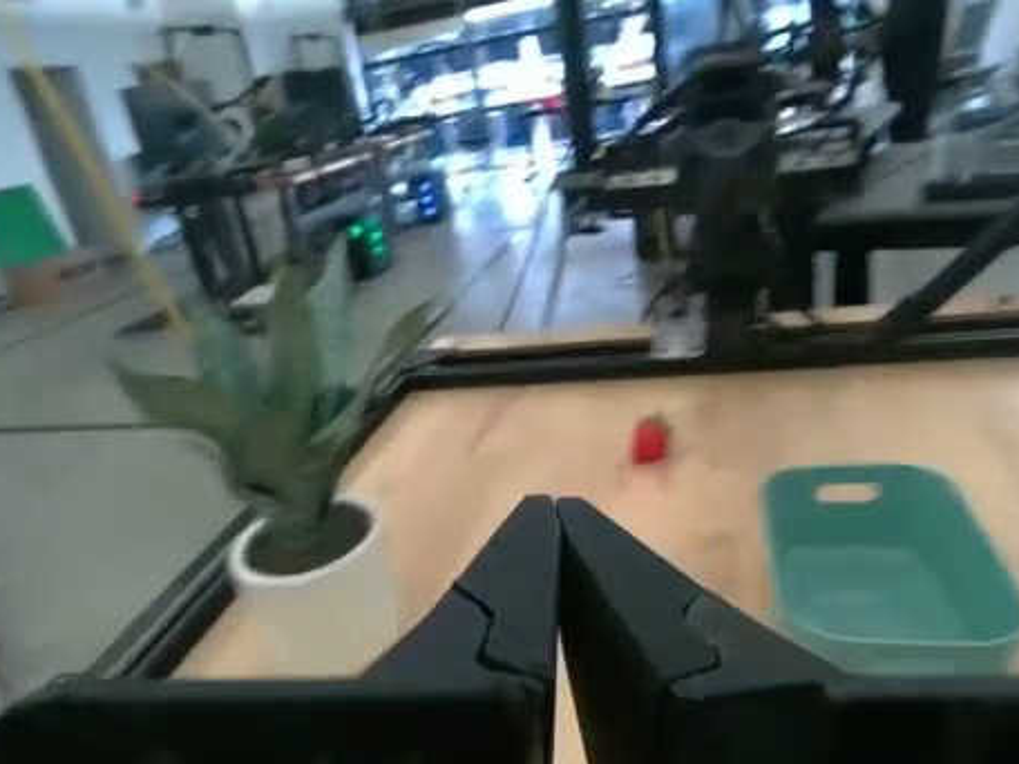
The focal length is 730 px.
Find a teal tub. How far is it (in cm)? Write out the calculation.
Location: (894, 588)
Endpoints: (772, 569), (1004, 569)
Size in pixels = 1004 - 772 = 232 px
Physical size: about 12.9 cm
Distance from the camera = focal length * physical size / size in pixels = 730 * 12.9 / 232 = 40.6 cm
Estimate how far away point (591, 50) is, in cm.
116.9
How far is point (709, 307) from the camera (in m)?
0.75
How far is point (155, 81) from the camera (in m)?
3.91
